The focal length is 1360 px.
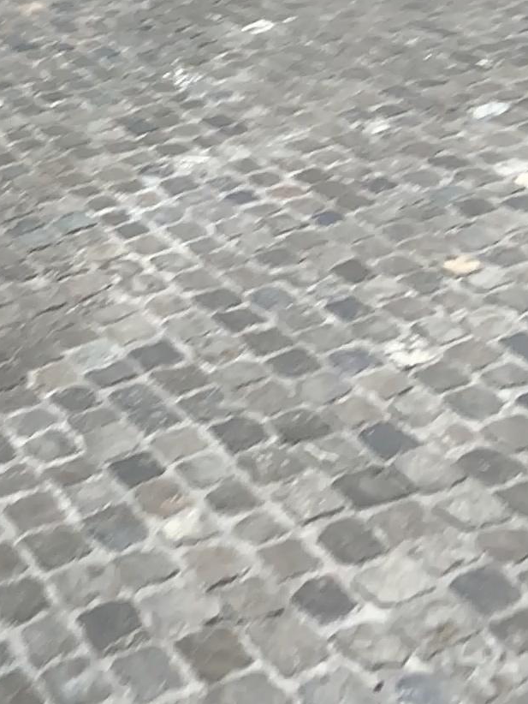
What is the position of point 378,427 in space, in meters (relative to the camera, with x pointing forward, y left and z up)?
(2.51, -0.20, -0.13)

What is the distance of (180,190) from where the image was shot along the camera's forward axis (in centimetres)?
344

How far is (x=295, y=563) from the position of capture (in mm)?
2206

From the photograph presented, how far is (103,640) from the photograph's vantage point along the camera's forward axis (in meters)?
2.07

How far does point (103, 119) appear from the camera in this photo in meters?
3.90

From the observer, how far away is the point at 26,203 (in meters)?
3.43

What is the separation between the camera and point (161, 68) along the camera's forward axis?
13.9 feet

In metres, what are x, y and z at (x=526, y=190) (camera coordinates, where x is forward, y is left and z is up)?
(3.30, -0.62, 0.39)

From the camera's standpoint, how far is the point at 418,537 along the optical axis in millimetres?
2244

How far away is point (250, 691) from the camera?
77.6 inches

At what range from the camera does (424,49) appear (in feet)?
13.9

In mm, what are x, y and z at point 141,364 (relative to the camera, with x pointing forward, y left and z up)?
(2737, 245, -24)
